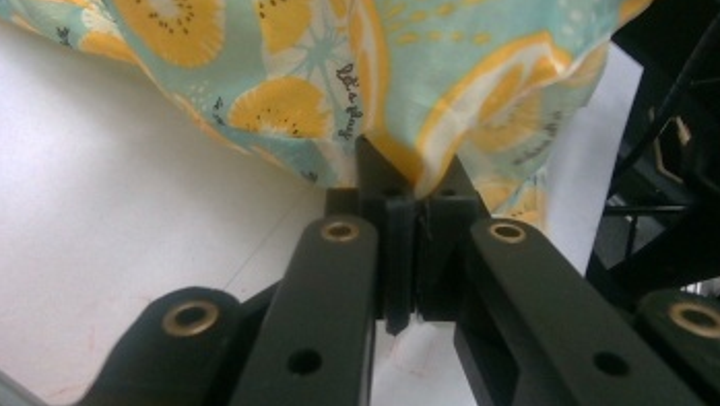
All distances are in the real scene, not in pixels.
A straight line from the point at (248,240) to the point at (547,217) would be 22.7 centimetres long.
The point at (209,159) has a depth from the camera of 25.4 centimetres.
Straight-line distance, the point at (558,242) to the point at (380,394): 18.6 centimetres.
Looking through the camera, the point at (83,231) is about 21.3 centimetres away.
